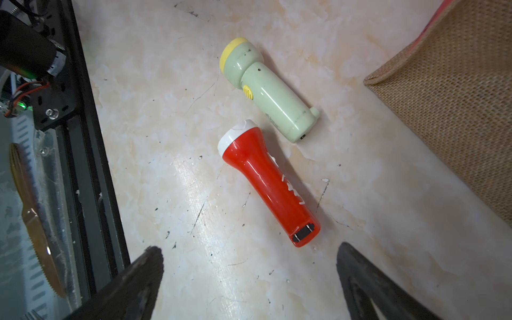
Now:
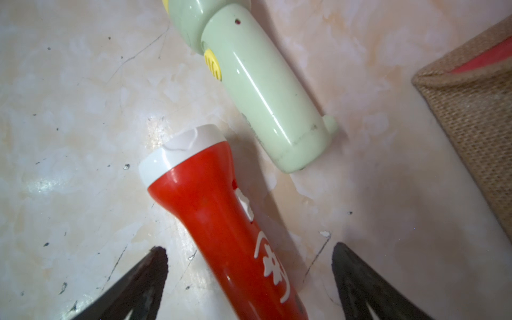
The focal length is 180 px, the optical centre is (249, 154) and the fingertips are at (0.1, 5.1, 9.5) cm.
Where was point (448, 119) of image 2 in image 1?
[387, 100]
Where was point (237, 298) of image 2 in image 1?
[275, 203]
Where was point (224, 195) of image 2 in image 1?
[261, 154]
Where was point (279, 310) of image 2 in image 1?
[299, 209]
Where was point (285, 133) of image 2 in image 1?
[289, 117]
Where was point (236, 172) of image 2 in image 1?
[266, 145]
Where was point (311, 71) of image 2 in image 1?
[302, 88]
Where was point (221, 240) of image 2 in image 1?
[262, 174]
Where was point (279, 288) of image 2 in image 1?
[297, 198]
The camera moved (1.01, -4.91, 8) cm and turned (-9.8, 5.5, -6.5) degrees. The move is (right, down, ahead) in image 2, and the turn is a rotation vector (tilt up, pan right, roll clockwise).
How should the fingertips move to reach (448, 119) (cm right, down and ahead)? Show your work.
In image 1: (387, 100)
Lens distortion: small
Corrected for the turn = (387, 100) rotated by (9.8, -5.5, 6.5) degrees = (375, 85)
Parallax in x = 375 - 448 = -73 px
Pixels from centre = 375 - 249 = 126 px
Depth = (focal length × move right - pixels from centre × move ahead) / parallax = (180 × 1.01 - 126 × 8) / (-73) = (181.8 - 1008) / (-73) = -826.2 / (-73) = 11.3 cm
Right of the camera ≈ 12.6 cm
Down from the camera ≈ -2.0 cm
Offset = (right, down, depth) - fingertips = (12.6, -2.0, 11.3) - (0.1, 5.1, 9.5) = (12.5, -7.1, 1.8) cm
Between the fingers? no
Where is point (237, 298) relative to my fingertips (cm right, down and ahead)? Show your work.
In image 1: (275, 203)
Lens distortion: small
Corrected for the turn = (275, 203) rotated by (9.8, -5.5, 6.5) degrees = (253, 172)
Parallax in y = 172 - 298 = -126 px
Pixels from centre = 172 - 154 = 18 px
Depth = (focal length × move down - pixels from centre × move ahead) / parallax = (180 × (-4.91) - 18 × 8) / (-126) = (-883.8 - 144) / (-126) = -1027.8 / (-126) = 8.2 cm
Right of the camera ≈ -0.5 cm
Down from the camera ≈ 6.1 cm
Offset = (right, down, depth) - fingertips = (-0.5, 6.1, 8.2) - (0.1, 5.1, 9.5) = (-0.6, 1.0, -1.3) cm
Between the fingers? yes
